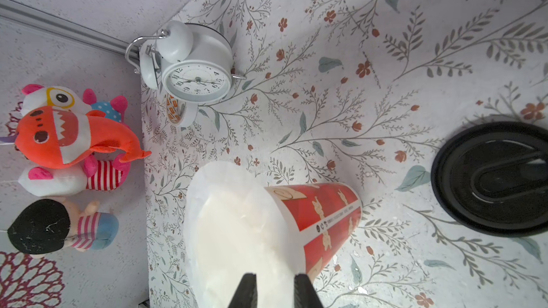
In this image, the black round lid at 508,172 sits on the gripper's right.
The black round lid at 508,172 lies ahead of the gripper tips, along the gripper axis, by 9.3 centimetres.
